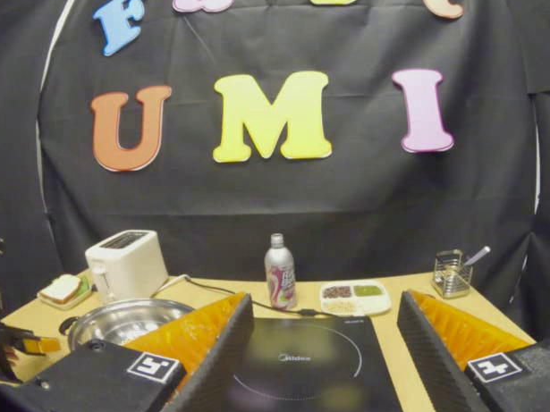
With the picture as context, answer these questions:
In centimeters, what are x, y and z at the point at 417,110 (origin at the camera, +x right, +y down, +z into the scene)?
(42.7, -33.0, 75.5)

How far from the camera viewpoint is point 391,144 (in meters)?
0.796

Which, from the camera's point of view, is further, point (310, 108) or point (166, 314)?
point (310, 108)

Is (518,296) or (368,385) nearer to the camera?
(368,385)

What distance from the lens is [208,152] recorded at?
86.5 centimetres

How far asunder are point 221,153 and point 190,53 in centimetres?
41.1

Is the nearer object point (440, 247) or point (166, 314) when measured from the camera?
point (166, 314)

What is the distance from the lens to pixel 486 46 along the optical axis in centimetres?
65.8

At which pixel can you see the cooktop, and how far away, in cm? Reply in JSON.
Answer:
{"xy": [308, 389], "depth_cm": 31.6}

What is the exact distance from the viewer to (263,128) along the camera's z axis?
0.851m

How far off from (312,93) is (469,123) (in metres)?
0.522

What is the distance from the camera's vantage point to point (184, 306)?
1.677 feet

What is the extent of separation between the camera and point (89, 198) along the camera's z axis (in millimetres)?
908

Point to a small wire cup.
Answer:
[452,273]

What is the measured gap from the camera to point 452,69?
2.281 feet

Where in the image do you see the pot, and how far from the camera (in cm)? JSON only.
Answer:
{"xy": [124, 321], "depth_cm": 47.3}

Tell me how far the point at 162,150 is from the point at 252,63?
1.398 feet

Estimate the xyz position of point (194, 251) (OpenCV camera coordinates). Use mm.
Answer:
(-272, 174, 929)

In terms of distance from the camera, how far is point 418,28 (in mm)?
704

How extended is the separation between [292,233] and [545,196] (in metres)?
0.890
